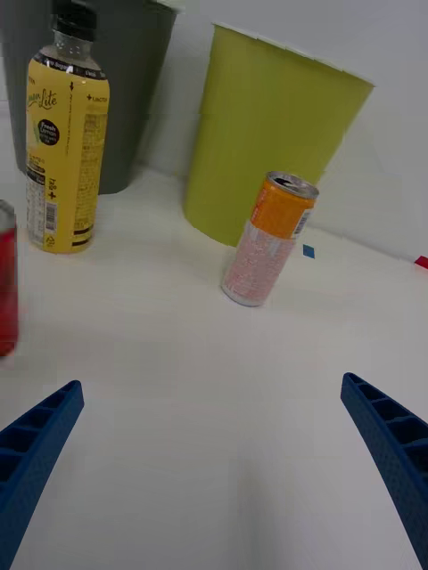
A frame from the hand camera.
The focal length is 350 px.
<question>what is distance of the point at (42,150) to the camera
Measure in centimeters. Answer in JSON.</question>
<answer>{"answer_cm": 28.9}</answer>
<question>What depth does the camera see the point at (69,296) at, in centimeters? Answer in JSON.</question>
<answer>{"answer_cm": 31.1}</answer>
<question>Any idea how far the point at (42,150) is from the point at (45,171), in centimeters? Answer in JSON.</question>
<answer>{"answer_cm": 1.8}</answer>
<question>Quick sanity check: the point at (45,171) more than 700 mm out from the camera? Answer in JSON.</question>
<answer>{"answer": false}</answer>
